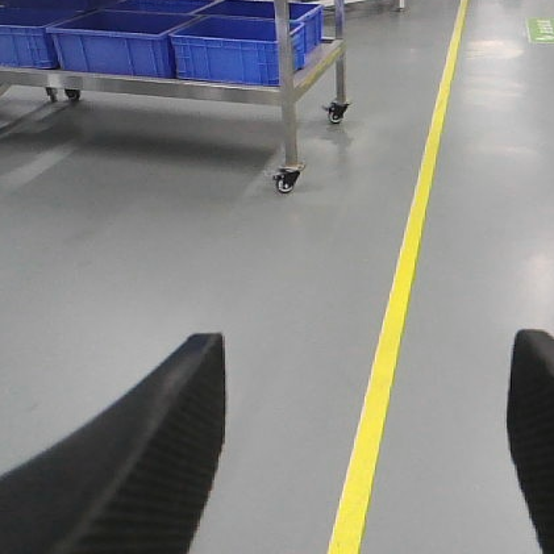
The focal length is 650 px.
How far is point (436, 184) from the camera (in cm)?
251.1
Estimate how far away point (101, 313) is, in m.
1.799
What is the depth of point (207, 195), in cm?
242.3
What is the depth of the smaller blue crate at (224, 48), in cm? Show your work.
Actual span ≈ 38.7 cm
Edge pixels: (173, 45), (278, 53)
Apparent span = sqrt((278 - 173)^2 + (53 - 45)^2) = 105 px
Depth = focal length * actual span / apparent span = 650 * 38.7 / 105 = 239.6 cm
